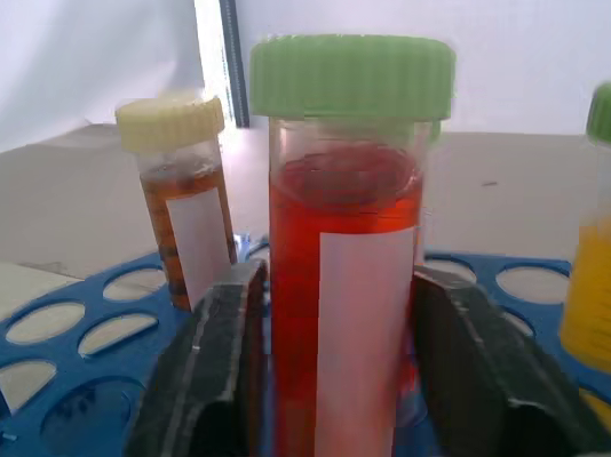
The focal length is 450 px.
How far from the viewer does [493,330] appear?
0.225 ft

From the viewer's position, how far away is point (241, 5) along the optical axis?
853mm

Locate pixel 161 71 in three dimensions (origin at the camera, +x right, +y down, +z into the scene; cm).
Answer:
(-29.1, -31.9, 90.8)

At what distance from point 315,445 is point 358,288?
0.036 m

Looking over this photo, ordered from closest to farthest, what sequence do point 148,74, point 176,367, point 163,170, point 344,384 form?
point 176,367
point 344,384
point 163,170
point 148,74

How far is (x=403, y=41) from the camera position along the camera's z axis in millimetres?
67

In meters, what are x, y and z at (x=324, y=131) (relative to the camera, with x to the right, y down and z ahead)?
(0.003, -0.016, 0.074)

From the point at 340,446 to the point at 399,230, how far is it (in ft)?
0.145

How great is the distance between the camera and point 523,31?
0.674 meters

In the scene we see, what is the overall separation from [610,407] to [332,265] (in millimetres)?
96

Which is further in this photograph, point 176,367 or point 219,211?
point 219,211

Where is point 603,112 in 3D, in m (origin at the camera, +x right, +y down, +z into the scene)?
(0.069, -0.027, 0.106)

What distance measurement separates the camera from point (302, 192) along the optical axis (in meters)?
0.078

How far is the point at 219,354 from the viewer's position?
6.3 centimetres

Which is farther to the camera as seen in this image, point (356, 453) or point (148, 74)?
point (148, 74)

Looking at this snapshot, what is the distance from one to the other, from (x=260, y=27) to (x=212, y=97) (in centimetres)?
78.6

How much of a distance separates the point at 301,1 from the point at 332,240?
33.20 inches

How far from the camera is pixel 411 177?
78mm

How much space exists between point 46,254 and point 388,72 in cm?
34.0

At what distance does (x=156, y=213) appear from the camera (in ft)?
0.505

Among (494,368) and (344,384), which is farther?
(344,384)

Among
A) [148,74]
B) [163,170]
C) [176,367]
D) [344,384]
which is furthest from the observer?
[148,74]

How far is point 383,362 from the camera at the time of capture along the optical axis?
0.086m
